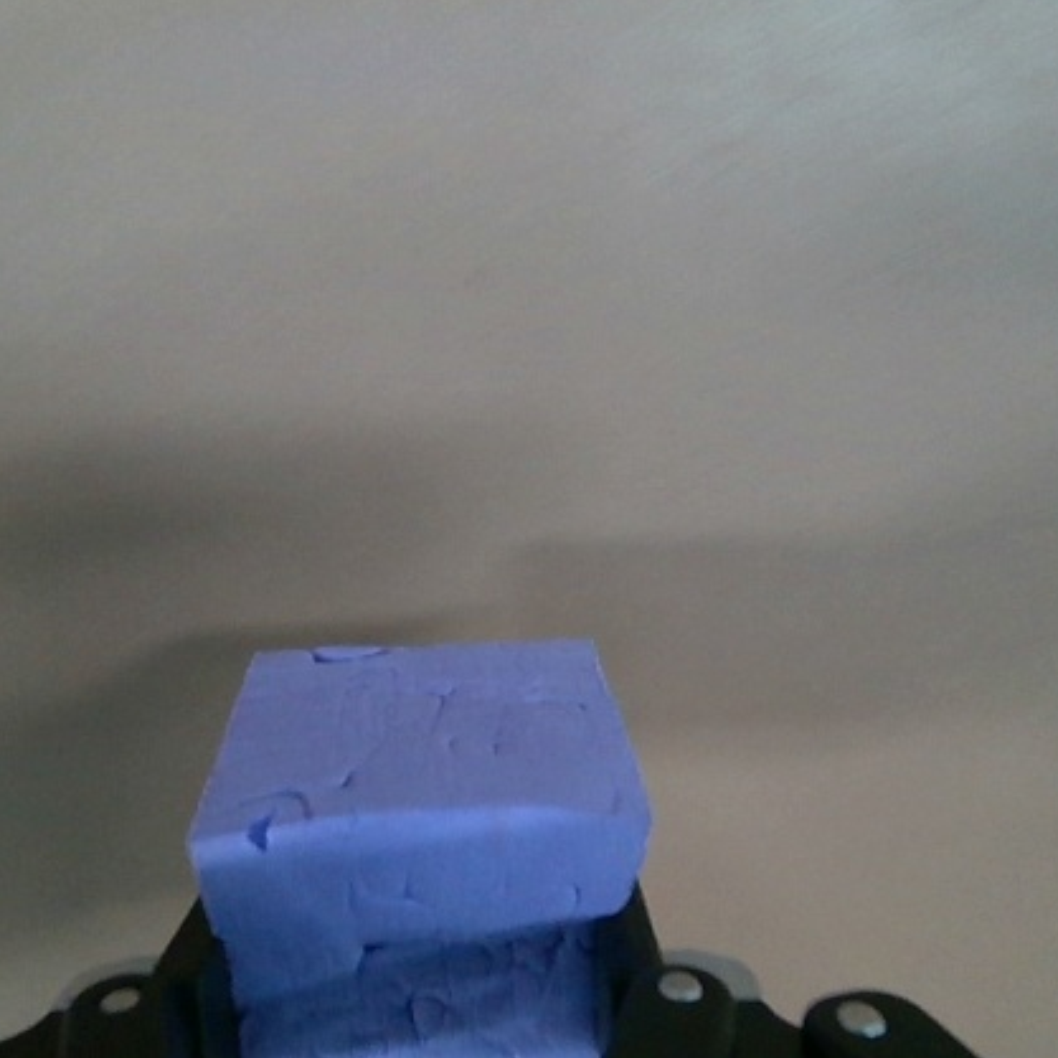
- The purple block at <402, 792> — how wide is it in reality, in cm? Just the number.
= 6.2
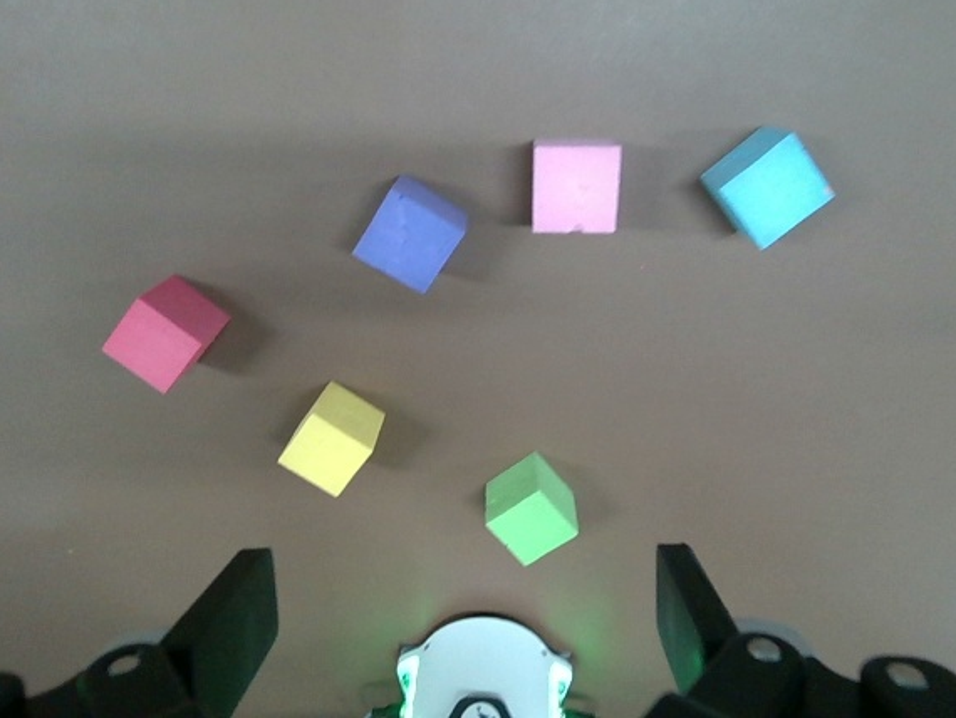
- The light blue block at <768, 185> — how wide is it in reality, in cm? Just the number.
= 6.6
